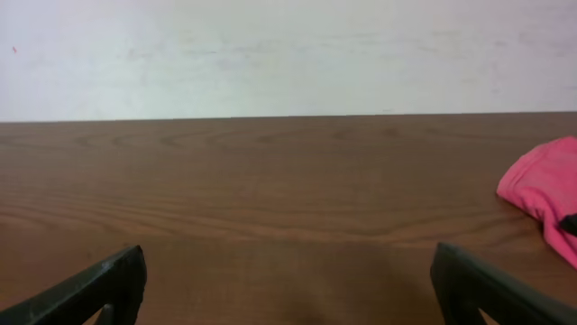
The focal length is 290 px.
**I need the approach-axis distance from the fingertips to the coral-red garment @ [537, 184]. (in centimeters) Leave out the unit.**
23.1

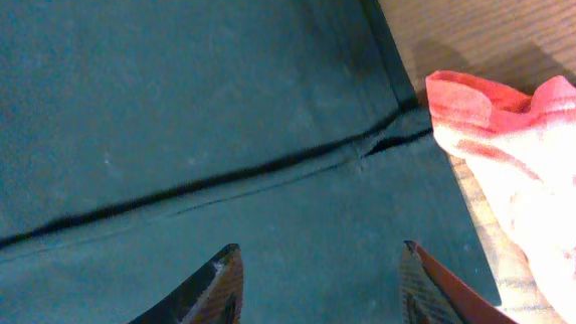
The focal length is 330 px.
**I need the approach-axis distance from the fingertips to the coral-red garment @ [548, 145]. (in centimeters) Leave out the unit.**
6.8

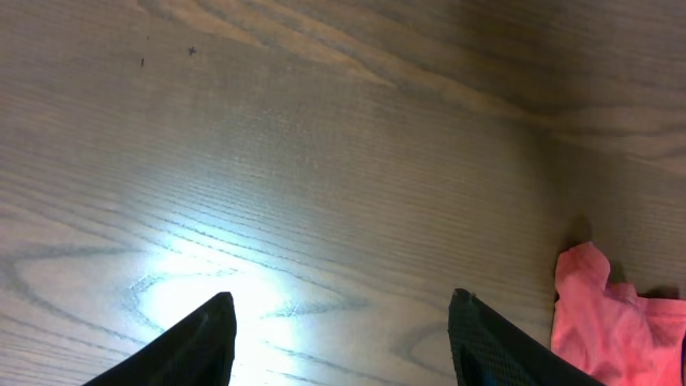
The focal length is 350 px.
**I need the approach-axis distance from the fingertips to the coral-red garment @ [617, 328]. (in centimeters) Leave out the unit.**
14.1

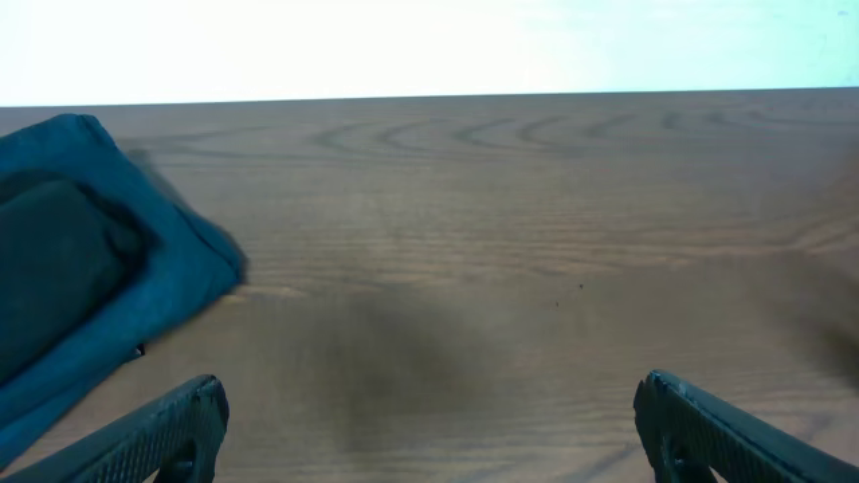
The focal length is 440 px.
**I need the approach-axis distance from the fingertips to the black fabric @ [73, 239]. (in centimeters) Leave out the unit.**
21.0

